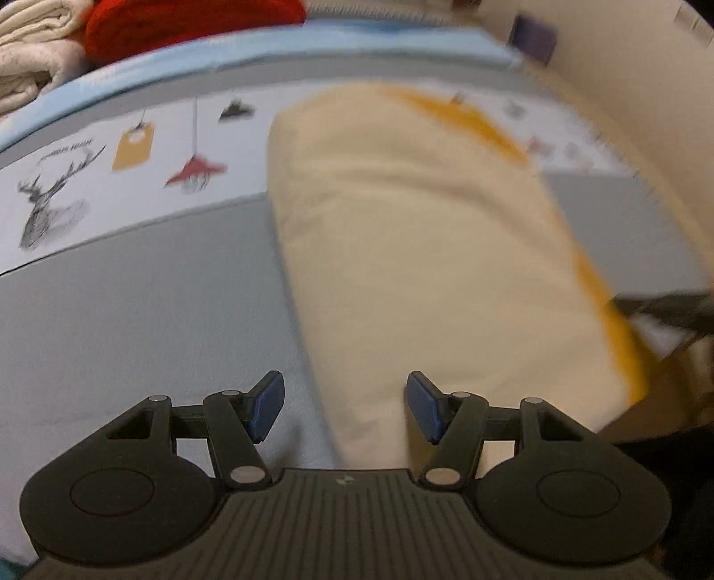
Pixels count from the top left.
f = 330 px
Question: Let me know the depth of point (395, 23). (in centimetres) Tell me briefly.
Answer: The distance between the lens and point (395, 23) is 89.2 centimetres.

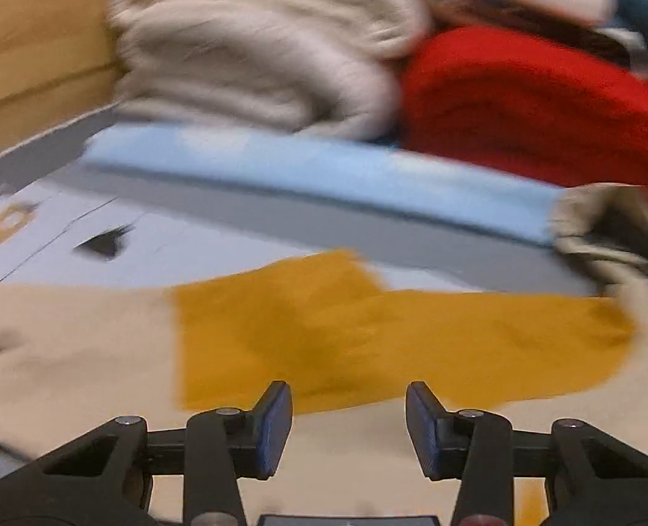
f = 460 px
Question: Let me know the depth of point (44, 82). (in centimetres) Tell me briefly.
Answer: The distance between the lens and point (44, 82) is 72.1 centimetres.

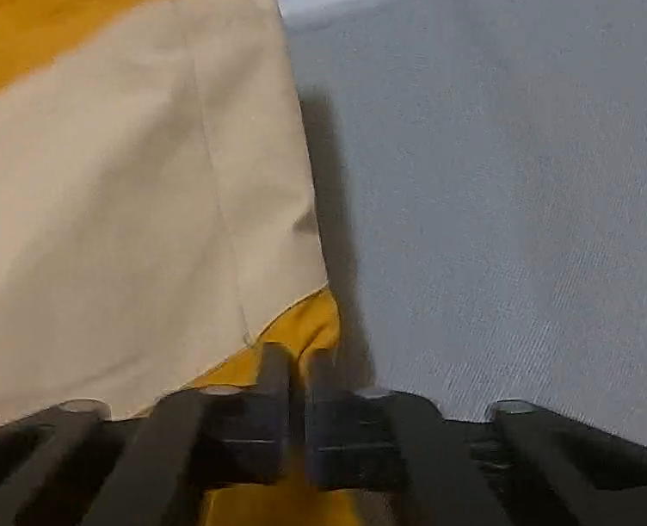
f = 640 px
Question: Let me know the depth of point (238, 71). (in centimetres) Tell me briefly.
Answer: The distance between the lens and point (238, 71) is 20.5 centimetres.

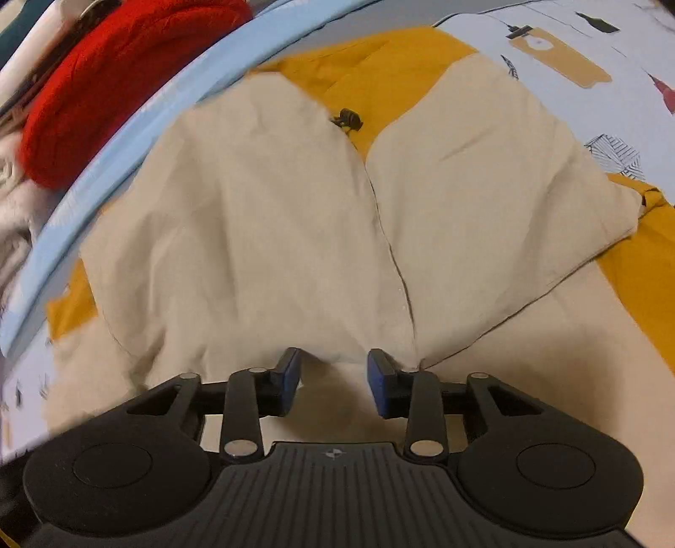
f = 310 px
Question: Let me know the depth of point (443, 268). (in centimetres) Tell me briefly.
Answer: The distance between the lens and point (443, 268) is 16.8 centimetres.

